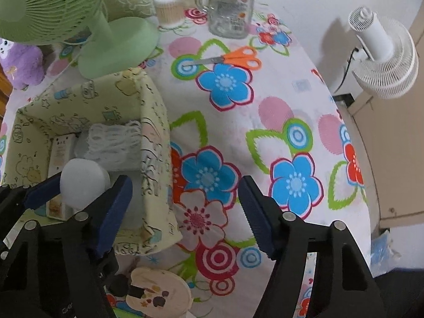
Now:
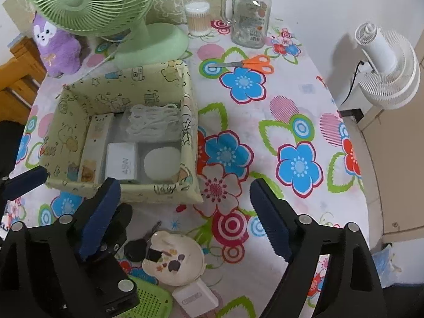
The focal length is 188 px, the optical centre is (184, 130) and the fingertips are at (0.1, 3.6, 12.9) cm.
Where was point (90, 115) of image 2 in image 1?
[51, 137]
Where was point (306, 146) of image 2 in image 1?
[303, 158]
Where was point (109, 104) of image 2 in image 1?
[66, 125]
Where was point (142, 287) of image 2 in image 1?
out of view
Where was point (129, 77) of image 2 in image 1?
[80, 94]
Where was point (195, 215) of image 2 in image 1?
[176, 250]
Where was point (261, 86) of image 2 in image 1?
[247, 86]
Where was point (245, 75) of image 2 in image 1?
[227, 73]
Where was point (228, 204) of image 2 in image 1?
[213, 235]
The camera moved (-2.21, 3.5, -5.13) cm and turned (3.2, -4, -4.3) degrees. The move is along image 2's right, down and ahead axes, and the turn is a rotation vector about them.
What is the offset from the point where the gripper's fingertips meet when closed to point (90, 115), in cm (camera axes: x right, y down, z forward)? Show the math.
Same point in image 1: (51, 137)
Lens distortion: noticeable, but triangulation still works here
Without the rotation = (51, 137) rotated by (-3.2, 4, 4.3) degrees = (69, 138)
Parallax in y = 138 − 115 = 23 px
Pixels from centre = 138 − 130 = 8 px
Depth = (focal length × move down − pixels from centre × move ahead) ÷ parallax = (188 × 3.5 − 8 × (-5.13)) ÷ 23 = (658 − (-41.04)) ÷ 23 = 699.04 ÷ 23 = 30.4 cm
Right of the camera ≈ -16.8 cm
Down from the camera ≈ -2.6 cm
From the fingertips = (right, down, depth) − fingertips = (-16.8, -2.6, 30.4) − (0.1, 3.6, 12.9) = (-16.9, -6.2, 17.5) cm
Would closing now pinch that exact spot? no
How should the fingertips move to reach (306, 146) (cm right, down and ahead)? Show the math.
Same point in image 1: (303, 158)
Lens distortion: too large to triangulate
Depth by eye ≈ 24.4 cm
Right of the camera ≈ 18.6 cm
Down from the camera ≈ 2.4 cm
From the fingertips = (right, down, depth) − fingertips = (18.6, 2.4, 24.4) − (0.1, 3.6, 12.9) = (18.5, -1.2, 11.5) cm
Would closing now pinch that exact spot? no
